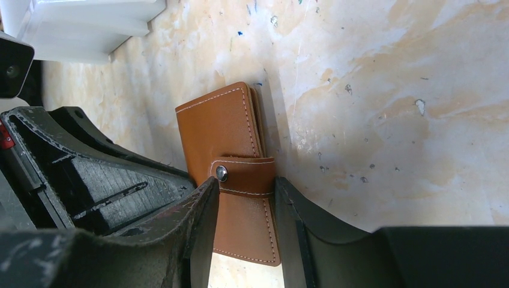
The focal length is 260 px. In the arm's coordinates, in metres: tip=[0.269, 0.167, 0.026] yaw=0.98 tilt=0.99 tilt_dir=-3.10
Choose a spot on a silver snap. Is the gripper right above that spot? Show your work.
Silver snap: at (221, 172)
Going straight down, the gripper lands at: (247, 181)
Error right in the image ≈ -0.015 m
Error up in the image ≈ 0.003 m
Image right, in the arm's axes = (cos(yaw), sin(yaw)) = (cos(0.98), sin(0.98)) = (0.557, 0.830)
Image up, in the arm's axes = (-sin(yaw), cos(yaw)) = (-0.830, 0.557)
Move = error right × image right + error up × image up = -0.015 × (0.557, 0.830) + 0.003 × (-0.830, 0.557) = (-0.011, -0.011) m
New position = tip + move = (0.269, 0.167) + (-0.011, -0.011) = (0.258, 0.156) m
Distance to move = √((-0.011)² + (-0.011)²) = 0.016 m
Lined up (within 0.02 m)? 0.016 < 0.02, so yes
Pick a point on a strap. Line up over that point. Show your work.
Strap: at (248, 183)
Going straight down, the gripper lands at: (247, 181)
Error right in the image ≈ 0.003 m
Error up in the image ≈ -0.001 m
Image right, in the arm's axes = (cos(yaw), sin(yaw)) = (cos(0.98), sin(0.98)) = (0.557, 0.830)
Image up, in the arm's axes = (-sin(yaw), cos(yaw)) = (-0.830, 0.557)
Move = error right × image right + error up × image up = 0.003 × (0.557, 0.830) + (-0.001) × (-0.830, 0.557) = (0.003, 0.002) m
New position = tip + move = (0.269, 0.167) + (0.003, 0.002) = (0.272, 0.169) m
Distance to move = √(0.003² + 0.002²) = 0.004 m
Already lined up (within 0.02 m)? 0.004 < 0.02, so yes
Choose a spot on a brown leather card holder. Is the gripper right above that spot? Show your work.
Brown leather card holder: at (219, 124)
Going straight down, the gripper lands at: (247, 181)
Error right in the image ≈ -0.021 m
Error up in the image ≈ 0.032 m
Image right, in the arm's axes = (cos(yaw), sin(yaw)) = (cos(0.98), sin(0.98)) = (0.557, 0.830)
Image up, in the arm's axes = (-sin(yaw), cos(yaw)) = (-0.830, 0.557)
Move = error right × image right + error up × image up = -0.021 × (0.557, 0.830) + 0.032 × (-0.830, 0.557) = (-0.038, 0.000) m
New position = tip + move = (0.269, 0.167) + (-0.038, 0.000) = (0.231, 0.167) m
Distance to move = √((-0.038)² + 0.000²) = 0.038 m
Lined up (within 0.02 m)? 0.038 ≥ 0.02, so no
